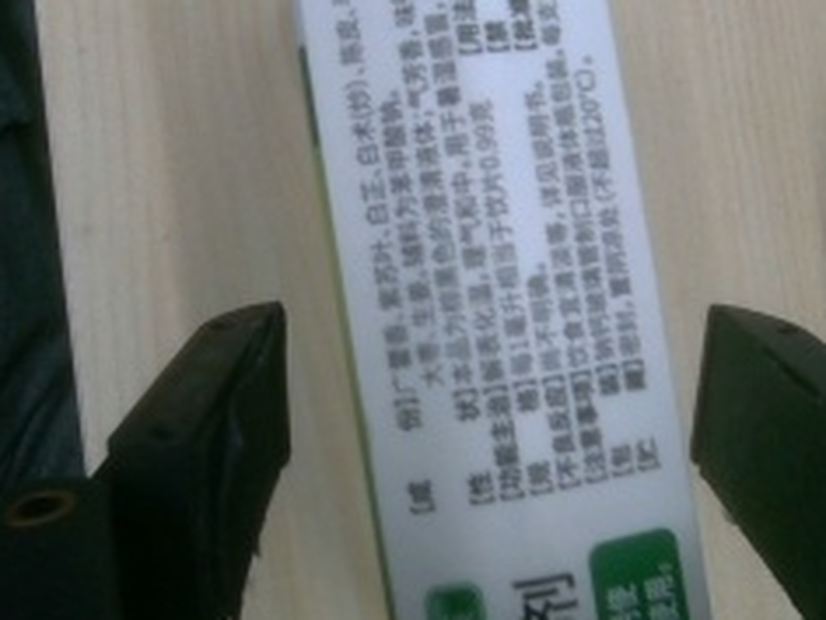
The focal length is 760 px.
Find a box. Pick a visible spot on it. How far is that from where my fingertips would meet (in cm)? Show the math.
Where the fingertips would meet: at (482, 349), depth ~ 11.2 cm
Box: at (505, 320), depth ~ 6.5 cm
Ahead = object depth - fingertip depth = 6.5 - 11.2 = -4.7 cm
Right of the fingertips ~ -0.2 cm
Down from the fingertips ~ -0.5 cm
Distance = sqrt(ahead**2 + right**2 + down**2) = sqrt((-4.7)**2 + (-0.2)**2 + (-0.5)**2) = 4.7 cm
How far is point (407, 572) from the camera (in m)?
0.064
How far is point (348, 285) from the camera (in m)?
0.066
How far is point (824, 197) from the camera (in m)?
0.165
